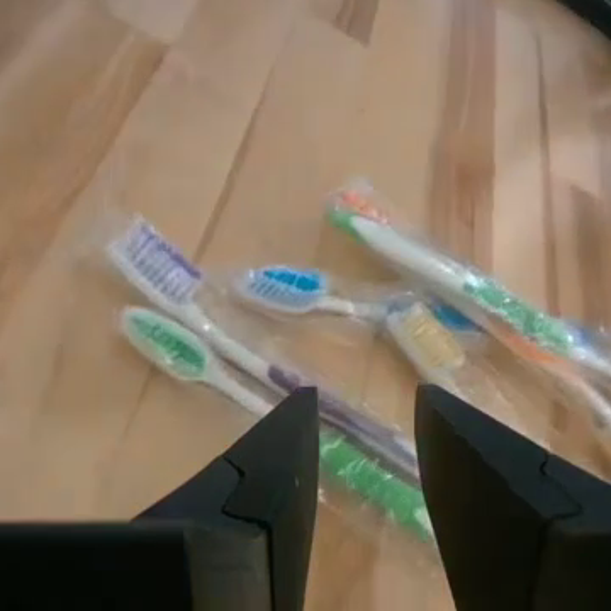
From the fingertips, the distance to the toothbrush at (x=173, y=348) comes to 0.090m.
